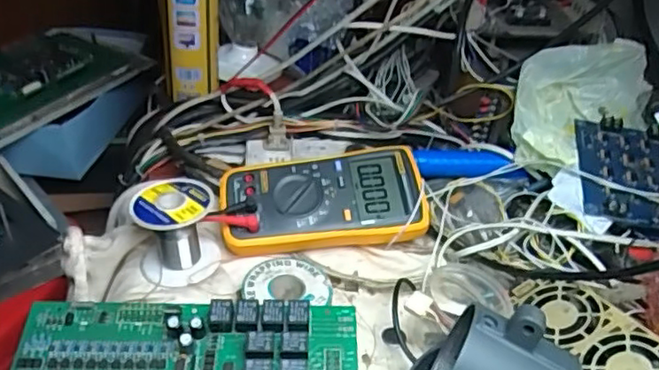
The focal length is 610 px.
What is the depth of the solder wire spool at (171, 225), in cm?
50.5
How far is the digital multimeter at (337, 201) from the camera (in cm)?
55.0
